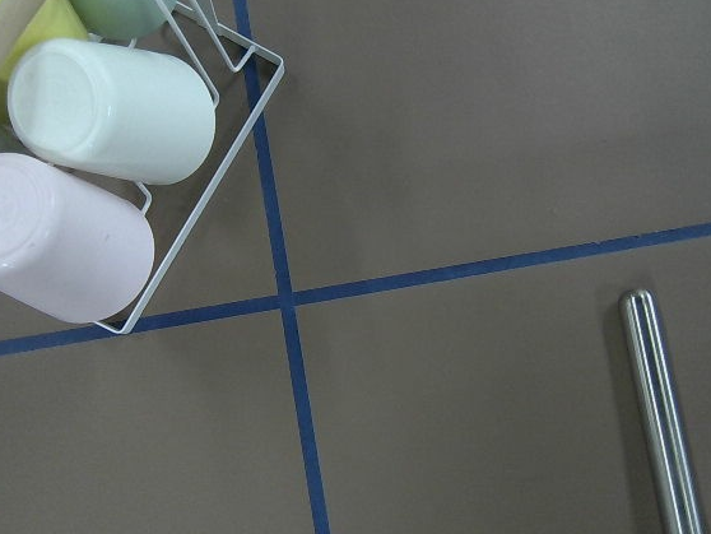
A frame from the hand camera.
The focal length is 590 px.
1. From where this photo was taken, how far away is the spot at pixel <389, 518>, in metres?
Its depth is about 0.406m.
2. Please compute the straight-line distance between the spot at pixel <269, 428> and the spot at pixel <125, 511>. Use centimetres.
10.8cm or so.
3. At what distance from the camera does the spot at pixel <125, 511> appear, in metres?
Around 0.399m.
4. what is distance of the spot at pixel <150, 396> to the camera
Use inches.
Roughly 16.2in.
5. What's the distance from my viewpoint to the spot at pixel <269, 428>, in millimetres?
Estimated at 411mm.
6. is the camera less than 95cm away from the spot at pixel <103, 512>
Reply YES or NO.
YES
